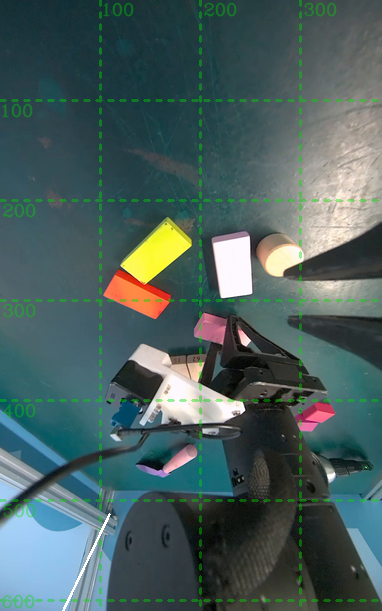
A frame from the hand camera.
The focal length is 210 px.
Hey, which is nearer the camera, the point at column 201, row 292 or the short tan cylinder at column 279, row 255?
The short tan cylinder at column 279, row 255
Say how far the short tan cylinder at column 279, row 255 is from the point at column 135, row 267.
11.8 centimeters
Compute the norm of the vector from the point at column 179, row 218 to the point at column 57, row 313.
17.9 centimeters
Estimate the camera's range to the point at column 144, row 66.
13.6 centimeters
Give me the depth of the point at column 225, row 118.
14.8 centimeters
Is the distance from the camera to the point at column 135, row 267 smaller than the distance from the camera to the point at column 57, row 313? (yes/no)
Yes
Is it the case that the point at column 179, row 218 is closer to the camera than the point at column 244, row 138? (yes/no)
No
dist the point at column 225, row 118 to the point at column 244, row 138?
1.8 centimeters
